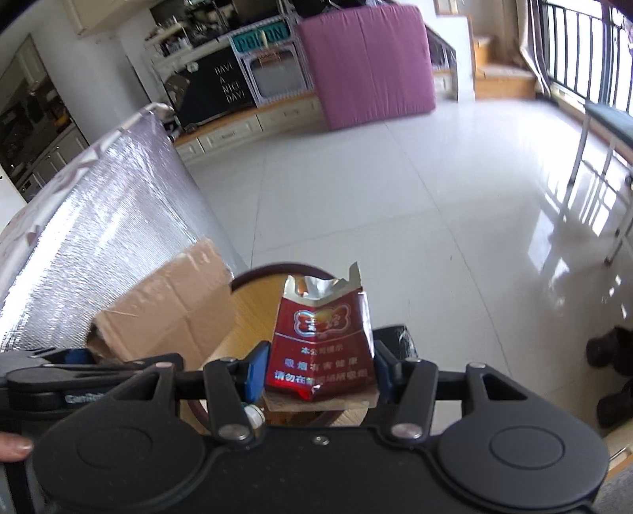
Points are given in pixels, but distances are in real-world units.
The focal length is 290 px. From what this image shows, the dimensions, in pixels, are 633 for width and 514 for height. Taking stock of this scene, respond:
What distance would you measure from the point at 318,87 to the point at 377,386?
1796 millimetres

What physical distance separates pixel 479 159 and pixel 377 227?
69.7 centimetres

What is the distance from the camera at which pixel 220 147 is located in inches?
76.38

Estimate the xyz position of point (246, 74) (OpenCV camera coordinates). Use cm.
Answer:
(-49.9, -128.8, 153.9)

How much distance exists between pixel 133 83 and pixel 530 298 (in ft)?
9.482

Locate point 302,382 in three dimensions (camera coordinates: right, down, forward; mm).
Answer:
(-9, 45, 118)

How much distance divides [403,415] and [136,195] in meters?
0.477

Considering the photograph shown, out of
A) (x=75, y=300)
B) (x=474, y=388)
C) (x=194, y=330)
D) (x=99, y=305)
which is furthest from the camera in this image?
(x=99, y=305)

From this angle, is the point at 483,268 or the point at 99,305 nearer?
the point at 99,305

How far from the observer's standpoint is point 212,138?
6.131ft

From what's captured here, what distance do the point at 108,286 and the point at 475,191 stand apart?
4.251 feet

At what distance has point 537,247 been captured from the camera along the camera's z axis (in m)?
0.878

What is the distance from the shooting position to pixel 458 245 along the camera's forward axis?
0.979 m

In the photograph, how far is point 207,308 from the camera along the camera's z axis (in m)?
0.229

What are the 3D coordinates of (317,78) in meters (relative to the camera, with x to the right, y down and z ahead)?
(-0.038, -1.139, 1.445)

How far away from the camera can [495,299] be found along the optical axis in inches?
32.26

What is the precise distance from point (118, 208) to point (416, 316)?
0.810 m

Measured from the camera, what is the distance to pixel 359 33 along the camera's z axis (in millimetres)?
1229

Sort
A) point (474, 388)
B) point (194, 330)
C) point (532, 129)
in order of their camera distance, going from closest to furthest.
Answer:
point (474, 388), point (194, 330), point (532, 129)

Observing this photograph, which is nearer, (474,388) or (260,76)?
(474,388)

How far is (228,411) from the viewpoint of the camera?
0.209 feet

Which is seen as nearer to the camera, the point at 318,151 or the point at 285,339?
the point at 285,339

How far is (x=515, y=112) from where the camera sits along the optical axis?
148.8 cm
